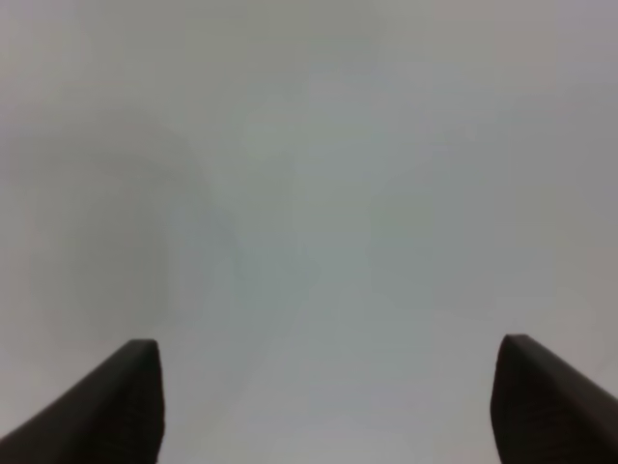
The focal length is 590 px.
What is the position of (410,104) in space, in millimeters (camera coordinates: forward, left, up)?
(280, -49, 59)

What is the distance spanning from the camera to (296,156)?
0.925 ft

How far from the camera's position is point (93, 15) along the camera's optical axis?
0.32m

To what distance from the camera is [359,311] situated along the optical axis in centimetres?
25.9

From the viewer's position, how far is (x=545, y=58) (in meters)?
0.27

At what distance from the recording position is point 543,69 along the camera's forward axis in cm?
27.3

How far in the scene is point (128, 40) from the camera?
316 millimetres

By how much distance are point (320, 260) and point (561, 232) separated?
105 mm

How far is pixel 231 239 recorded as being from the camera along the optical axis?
0.28m

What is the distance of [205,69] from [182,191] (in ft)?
0.22

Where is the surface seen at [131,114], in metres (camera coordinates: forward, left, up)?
(0.304, 0.091, 0.059)

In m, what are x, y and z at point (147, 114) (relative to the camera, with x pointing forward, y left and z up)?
(0.302, 0.082, 0.058)

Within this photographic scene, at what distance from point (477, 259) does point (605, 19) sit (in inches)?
5.10

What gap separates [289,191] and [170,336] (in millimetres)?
87

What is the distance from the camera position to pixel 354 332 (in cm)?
25.8

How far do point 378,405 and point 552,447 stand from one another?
0.16 m

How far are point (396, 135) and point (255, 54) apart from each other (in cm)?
8.5

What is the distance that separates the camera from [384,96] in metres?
0.28
